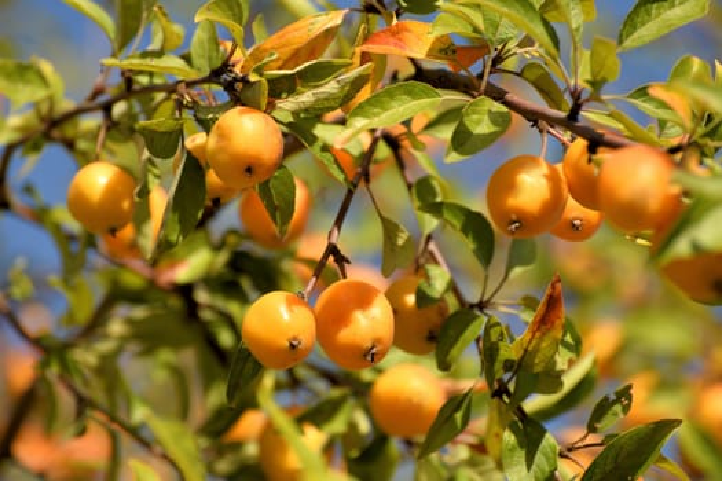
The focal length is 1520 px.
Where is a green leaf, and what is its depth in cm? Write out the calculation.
Pixel: (183, 204)
Edges: (167, 249), (197, 160)
Span in pixels = √((197 − 167)² + (249 − 160)²) = 94 px
Physical span ≈ 2.9 cm
Depth = focal length × physical span ÷ span in pixels = 1520 × 2.9 ÷ 94 = 46.9 cm
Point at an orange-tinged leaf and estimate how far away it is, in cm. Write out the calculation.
Pixel: (421, 44)
Edges: (369, 36), (487, 52)
Span in pixels = √((487 − 369)² + (52 − 36)²) = 119 px
Physical span ≈ 3.5 cm
Depth = focal length × physical span ÷ span in pixels = 1520 × 3.5 ÷ 119 = 44.7 cm
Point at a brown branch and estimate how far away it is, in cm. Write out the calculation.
Pixel: (520, 105)
Edges: (418, 69), (630, 143)
Span in pixels = √((630 − 418)² + (143 − 69)²) = 225 px
Physical span ≈ 6.5 cm
Depth = focal length × physical span ÷ span in pixels = 1520 × 6.5 ÷ 225 = 43.9 cm
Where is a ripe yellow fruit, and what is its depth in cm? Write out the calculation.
Pixel: (354, 323)
Edges: (343, 279), (365, 367)
Span in pixels = √((365 − 343)² + (367 − 279)²) = 91 px
Physical span ≈ 2.6 cm
Depth = focal length × physical span ÷ span in pixels = 1520 × 2.6 ÷ 91 = 43.4 cm
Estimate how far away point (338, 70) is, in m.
0.44
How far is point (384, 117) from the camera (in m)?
0.43
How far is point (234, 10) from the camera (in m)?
0.45
